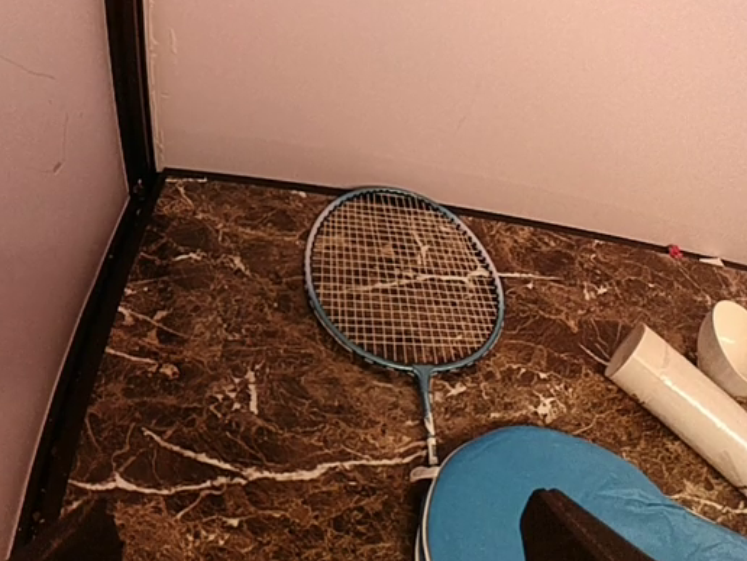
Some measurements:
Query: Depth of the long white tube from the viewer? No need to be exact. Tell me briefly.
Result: Close to 0.39 m.
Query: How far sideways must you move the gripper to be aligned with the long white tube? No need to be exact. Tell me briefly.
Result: Looks like 0.31 m right.
